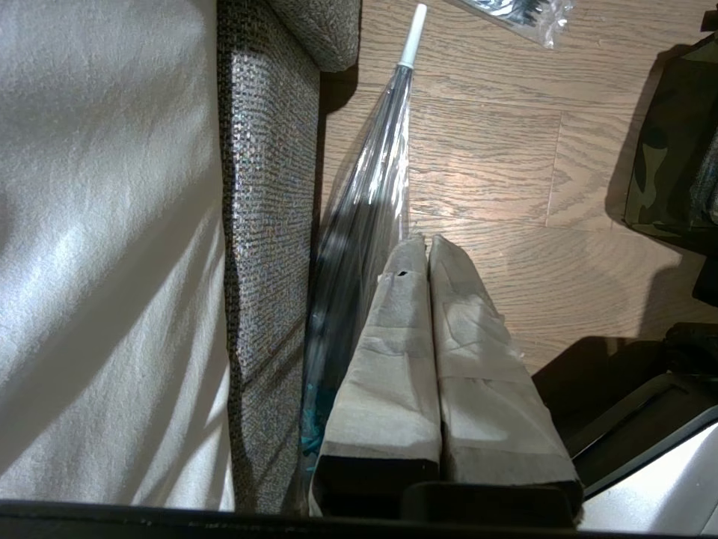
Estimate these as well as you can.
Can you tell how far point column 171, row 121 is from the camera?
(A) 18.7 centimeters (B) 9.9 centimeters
(A)
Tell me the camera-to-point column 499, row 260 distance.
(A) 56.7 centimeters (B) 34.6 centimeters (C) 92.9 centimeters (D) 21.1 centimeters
(A)
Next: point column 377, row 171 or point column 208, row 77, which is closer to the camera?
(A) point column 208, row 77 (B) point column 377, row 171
(A)
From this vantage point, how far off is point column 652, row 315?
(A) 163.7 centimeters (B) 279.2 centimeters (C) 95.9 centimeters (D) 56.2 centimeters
(D)
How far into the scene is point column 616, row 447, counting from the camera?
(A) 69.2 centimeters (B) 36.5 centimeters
(B)
